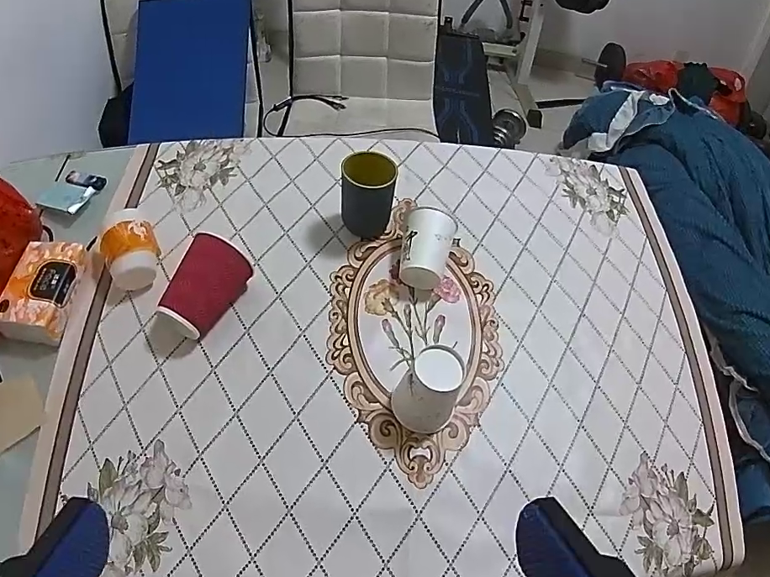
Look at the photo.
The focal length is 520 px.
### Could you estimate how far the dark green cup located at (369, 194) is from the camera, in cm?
Somewhere near 63.2 cm.

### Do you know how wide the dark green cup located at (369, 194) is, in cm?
I'd estimate 6.9 cm.

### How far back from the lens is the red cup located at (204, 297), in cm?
About 61.3 cm.

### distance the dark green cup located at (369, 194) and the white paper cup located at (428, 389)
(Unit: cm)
About 27.0 cm apart.

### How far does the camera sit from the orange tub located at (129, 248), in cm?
Depth: 63.7 cm.

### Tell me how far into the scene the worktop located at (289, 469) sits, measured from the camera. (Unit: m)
Estimated at 0.560 m.

